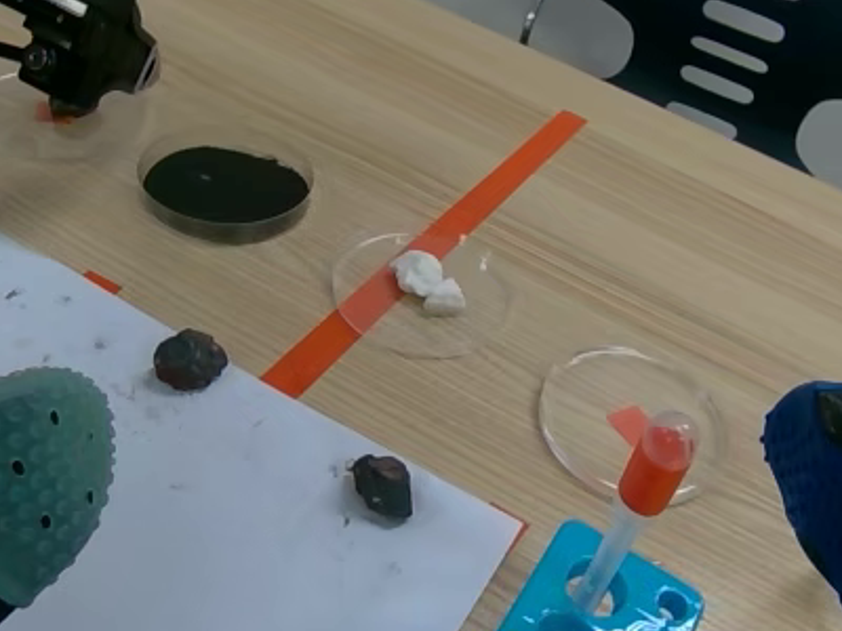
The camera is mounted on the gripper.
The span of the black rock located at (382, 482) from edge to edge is 2.2cm.
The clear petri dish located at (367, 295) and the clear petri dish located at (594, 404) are 12.5cm apart.
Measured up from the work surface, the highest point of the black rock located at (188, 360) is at 2.1cm.
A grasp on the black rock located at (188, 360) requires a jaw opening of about 2.6cm.
